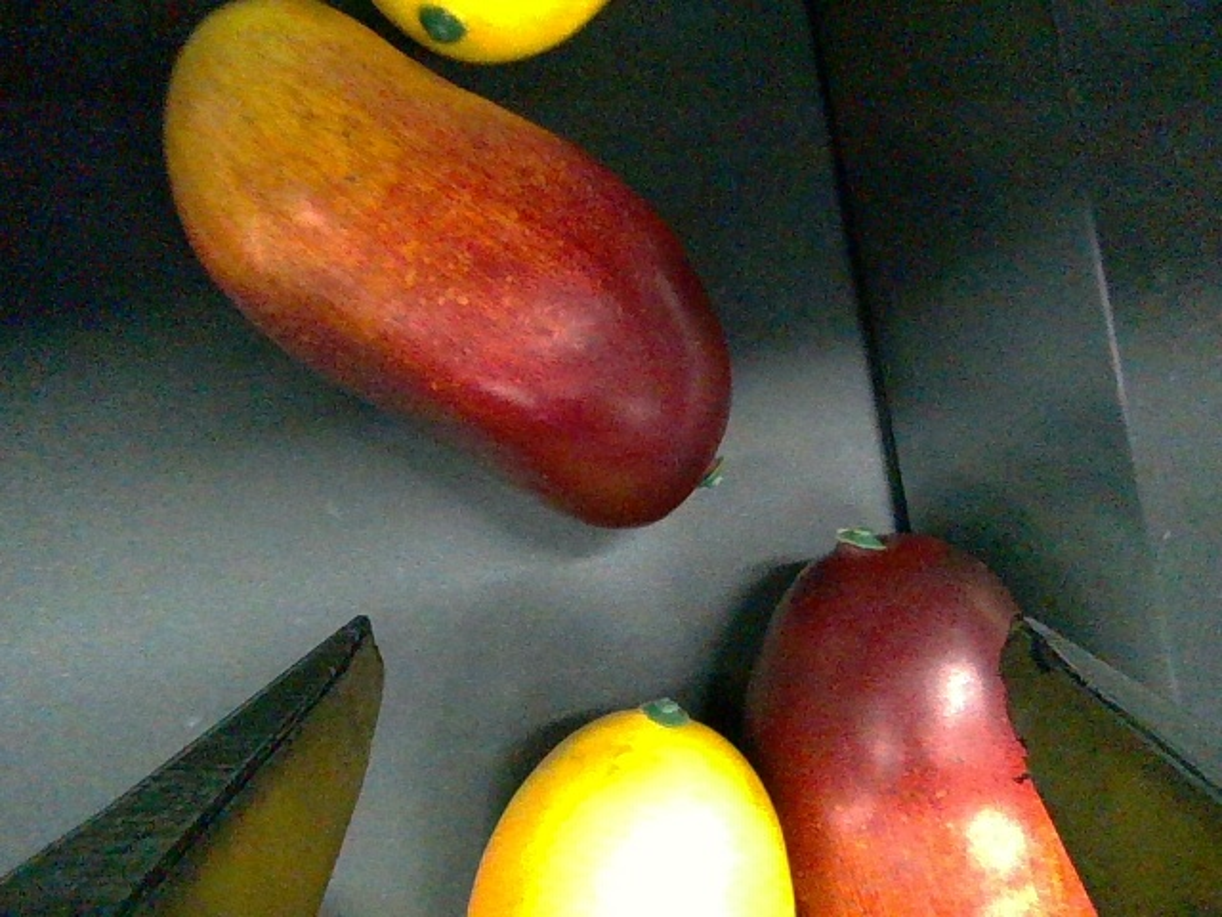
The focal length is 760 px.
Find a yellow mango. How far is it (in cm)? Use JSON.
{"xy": [640, 824], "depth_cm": 12.1}
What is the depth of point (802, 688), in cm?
14.0
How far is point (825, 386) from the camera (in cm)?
18.8
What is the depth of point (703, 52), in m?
0.19
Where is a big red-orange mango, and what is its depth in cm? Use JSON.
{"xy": [461, 266], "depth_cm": 11.9}
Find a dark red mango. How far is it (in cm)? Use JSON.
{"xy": [898, 728], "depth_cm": 13.0}
